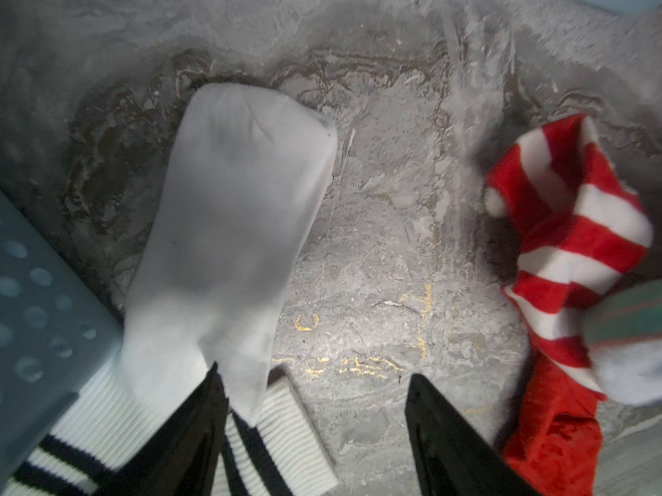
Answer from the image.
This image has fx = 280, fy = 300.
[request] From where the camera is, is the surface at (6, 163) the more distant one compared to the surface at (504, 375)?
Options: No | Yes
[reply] No
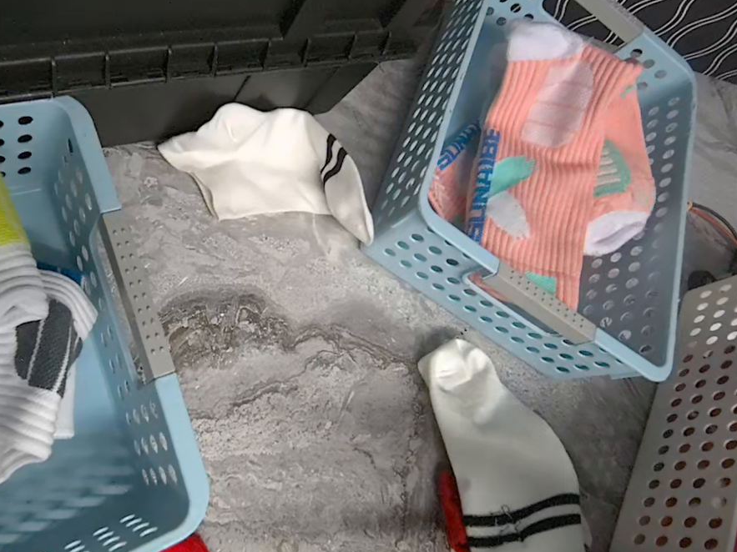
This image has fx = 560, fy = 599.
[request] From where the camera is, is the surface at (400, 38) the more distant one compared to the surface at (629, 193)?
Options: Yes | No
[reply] No
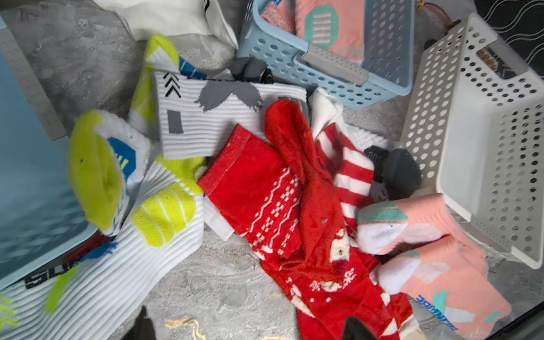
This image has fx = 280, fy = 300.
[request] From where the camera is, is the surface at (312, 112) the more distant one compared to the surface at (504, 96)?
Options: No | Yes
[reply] No
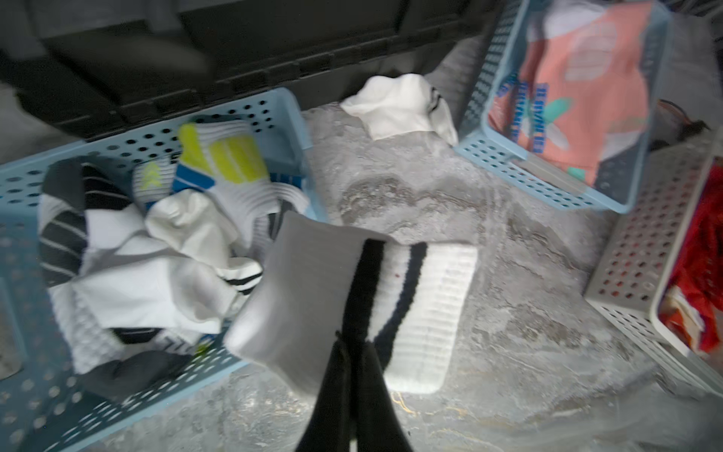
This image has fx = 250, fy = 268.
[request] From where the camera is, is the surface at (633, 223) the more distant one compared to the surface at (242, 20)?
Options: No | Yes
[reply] Yes
